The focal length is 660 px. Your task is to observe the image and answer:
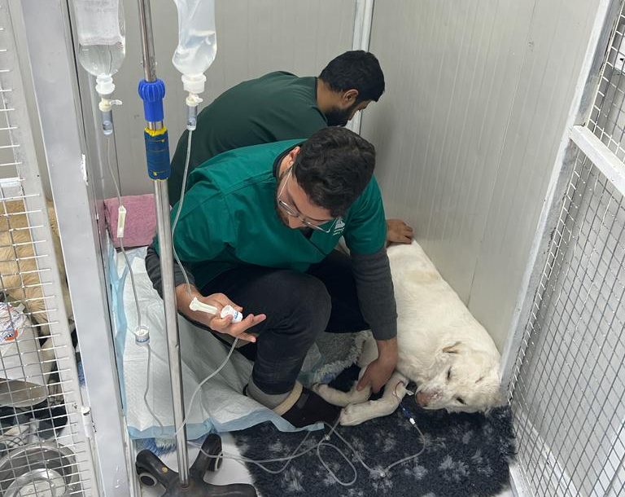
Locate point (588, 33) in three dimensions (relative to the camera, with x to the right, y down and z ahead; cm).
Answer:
(51, -40, 122)

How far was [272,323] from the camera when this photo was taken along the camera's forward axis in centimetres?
153

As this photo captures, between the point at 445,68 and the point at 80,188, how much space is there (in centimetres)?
118

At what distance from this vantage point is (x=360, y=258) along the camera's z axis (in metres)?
1.63

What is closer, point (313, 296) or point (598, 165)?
point (598, 165)

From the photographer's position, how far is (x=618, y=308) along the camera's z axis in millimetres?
1225

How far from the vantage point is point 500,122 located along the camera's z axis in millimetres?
1585

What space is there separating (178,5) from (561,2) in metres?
0.82

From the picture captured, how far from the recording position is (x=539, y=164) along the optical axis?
4.70 feet

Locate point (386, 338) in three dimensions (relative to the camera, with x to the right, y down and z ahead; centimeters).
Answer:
(19, 23, 171)

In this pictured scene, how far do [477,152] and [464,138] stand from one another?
8 centimetres

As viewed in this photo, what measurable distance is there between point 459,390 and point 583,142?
2.27ft

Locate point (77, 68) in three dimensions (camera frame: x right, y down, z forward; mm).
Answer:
(-424, -324, 1187)

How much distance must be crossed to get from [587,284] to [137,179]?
1629mm

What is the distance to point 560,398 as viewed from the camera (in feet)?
4.66

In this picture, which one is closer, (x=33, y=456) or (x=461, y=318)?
(x=33, y=456)

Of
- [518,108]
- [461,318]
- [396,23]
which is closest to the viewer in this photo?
[518,108]

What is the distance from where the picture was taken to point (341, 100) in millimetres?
1954

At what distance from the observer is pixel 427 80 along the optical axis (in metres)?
1.95

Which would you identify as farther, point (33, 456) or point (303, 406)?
point (303, 406)

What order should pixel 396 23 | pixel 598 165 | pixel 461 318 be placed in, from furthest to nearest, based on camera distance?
pixel 396 23 > pixel 461 318 > pixel 598 165

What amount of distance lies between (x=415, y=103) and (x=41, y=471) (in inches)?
56.8

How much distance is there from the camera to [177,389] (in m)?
1.30
